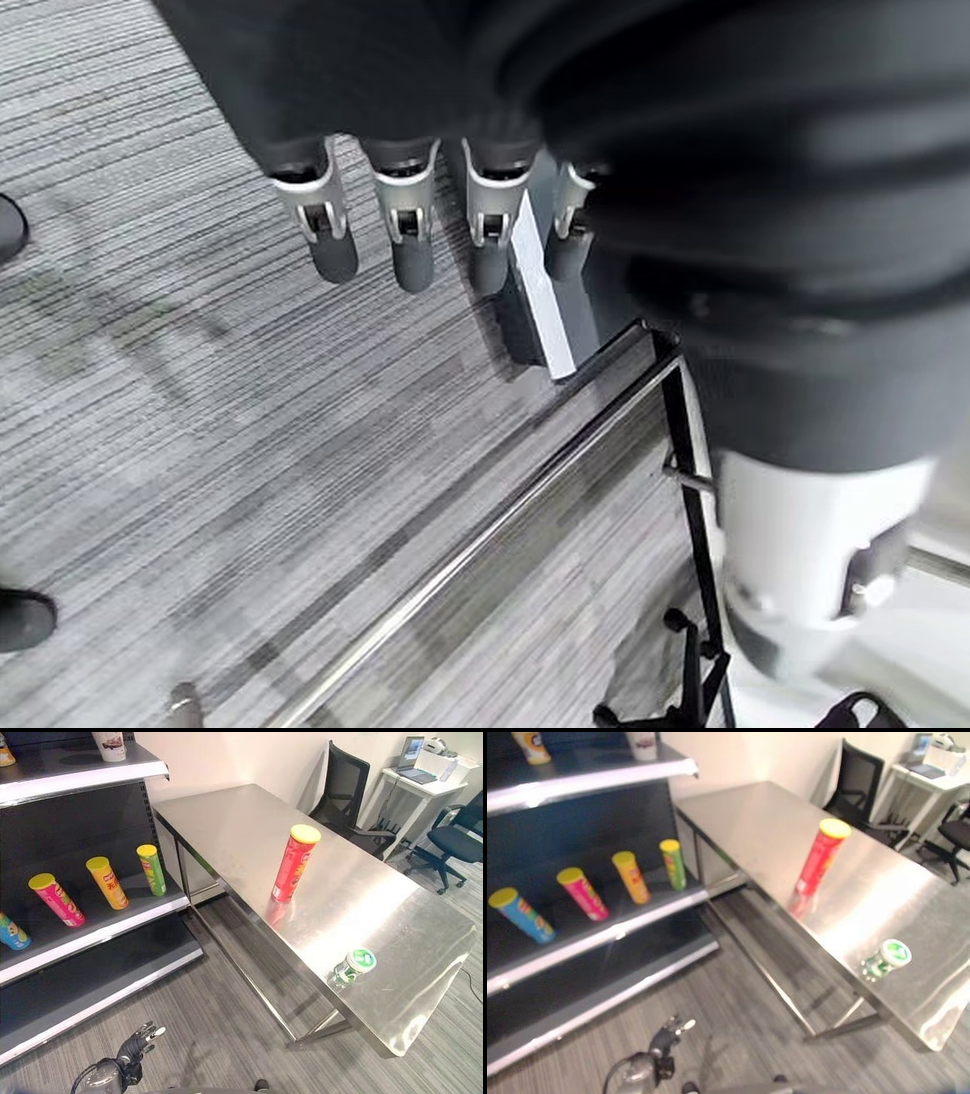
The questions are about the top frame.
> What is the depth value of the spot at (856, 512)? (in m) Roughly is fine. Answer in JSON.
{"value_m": 0.06}
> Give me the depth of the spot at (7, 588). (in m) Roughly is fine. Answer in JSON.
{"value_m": 0.51}
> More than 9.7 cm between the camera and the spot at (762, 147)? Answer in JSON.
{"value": false}
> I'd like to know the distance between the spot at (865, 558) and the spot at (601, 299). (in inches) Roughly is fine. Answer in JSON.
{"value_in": 28}
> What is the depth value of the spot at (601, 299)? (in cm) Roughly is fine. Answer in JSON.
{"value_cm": 75}
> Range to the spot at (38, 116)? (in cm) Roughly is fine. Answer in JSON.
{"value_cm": 49}
